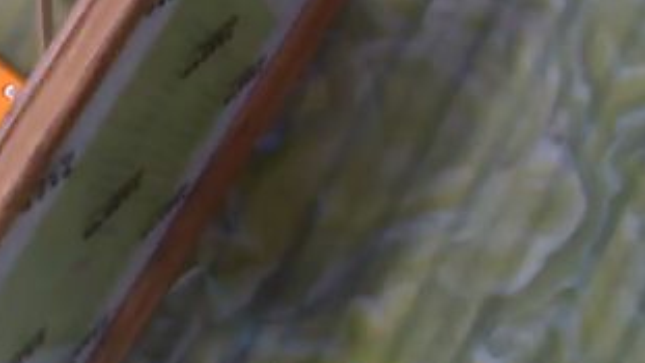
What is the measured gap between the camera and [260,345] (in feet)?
1.790

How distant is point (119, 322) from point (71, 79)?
0.273m

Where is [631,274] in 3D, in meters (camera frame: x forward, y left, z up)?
(0.558, -0.180, -0.054)

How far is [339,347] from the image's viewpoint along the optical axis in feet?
1.800

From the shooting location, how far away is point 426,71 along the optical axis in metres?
0.541

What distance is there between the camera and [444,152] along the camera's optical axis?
0.545m

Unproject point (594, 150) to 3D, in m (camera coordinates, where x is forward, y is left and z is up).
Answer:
(0.552, -0.158, 0.018)

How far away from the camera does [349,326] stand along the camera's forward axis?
0.548 meters

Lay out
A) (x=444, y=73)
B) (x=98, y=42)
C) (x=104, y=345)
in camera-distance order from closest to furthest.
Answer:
1. (x=98, y=42)
2. (x=104, y=345)
3. (x=444, y=73)

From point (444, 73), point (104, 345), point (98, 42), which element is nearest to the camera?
point (98, 42)

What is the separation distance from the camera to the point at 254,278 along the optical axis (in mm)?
542

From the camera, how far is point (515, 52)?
0.544 metres

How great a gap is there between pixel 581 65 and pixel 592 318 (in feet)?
0.484

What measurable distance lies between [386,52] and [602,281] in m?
0.183

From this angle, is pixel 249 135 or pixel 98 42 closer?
pixel 98 42

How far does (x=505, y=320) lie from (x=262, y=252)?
0.147m

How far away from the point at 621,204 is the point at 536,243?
0.055 metres

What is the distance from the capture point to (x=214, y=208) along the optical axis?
0.536 metres

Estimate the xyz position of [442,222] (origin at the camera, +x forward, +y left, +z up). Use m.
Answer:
(0.548, -0.070, -0.024)

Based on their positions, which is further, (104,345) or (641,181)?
(641,181)

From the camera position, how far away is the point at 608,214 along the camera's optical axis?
0.555 meters

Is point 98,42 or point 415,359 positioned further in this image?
point 415,359

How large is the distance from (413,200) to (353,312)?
74 millimetres
